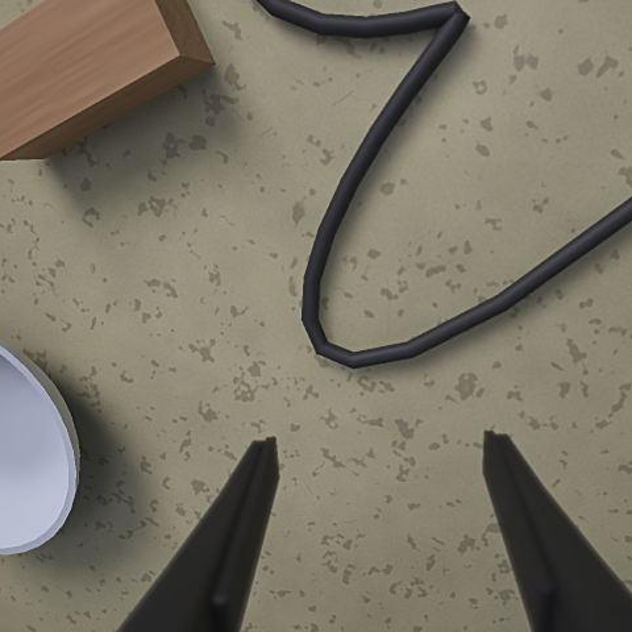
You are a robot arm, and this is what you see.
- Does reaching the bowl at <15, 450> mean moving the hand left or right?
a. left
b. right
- a
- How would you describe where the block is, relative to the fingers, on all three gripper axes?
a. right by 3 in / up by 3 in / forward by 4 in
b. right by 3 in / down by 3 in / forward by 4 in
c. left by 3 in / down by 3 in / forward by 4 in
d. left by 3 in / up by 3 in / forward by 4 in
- d
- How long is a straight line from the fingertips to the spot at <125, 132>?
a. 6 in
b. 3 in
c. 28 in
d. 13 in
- a
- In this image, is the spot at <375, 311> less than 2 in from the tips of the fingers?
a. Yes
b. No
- b
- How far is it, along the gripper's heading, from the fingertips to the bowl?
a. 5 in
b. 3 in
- a
